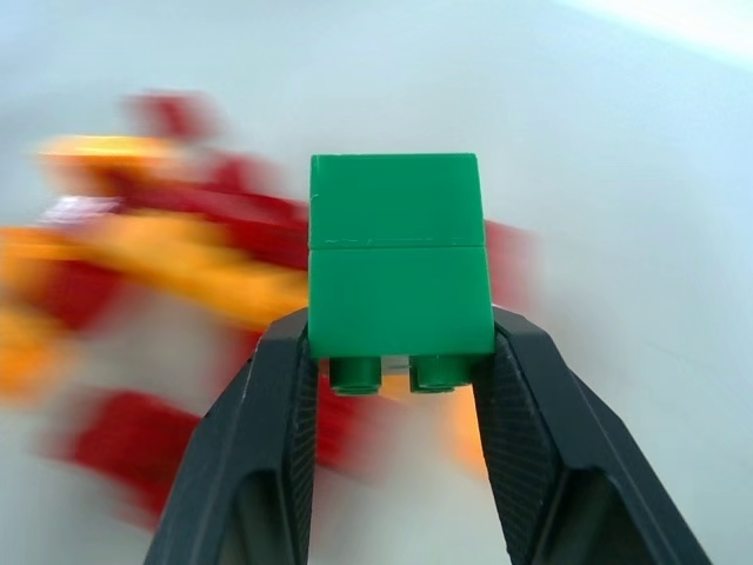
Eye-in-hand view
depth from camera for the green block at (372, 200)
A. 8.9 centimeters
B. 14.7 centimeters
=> A.
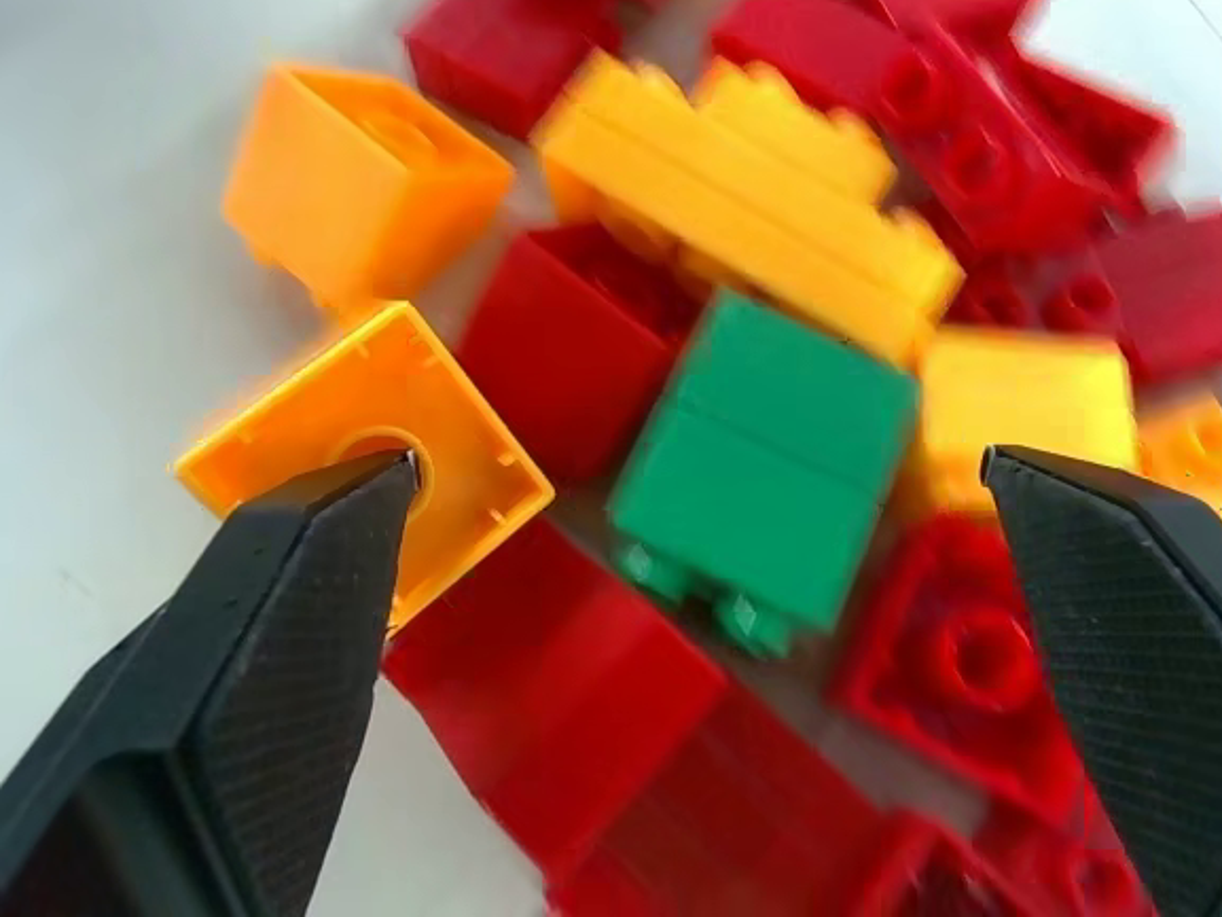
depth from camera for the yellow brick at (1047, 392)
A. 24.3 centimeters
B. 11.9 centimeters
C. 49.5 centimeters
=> B.
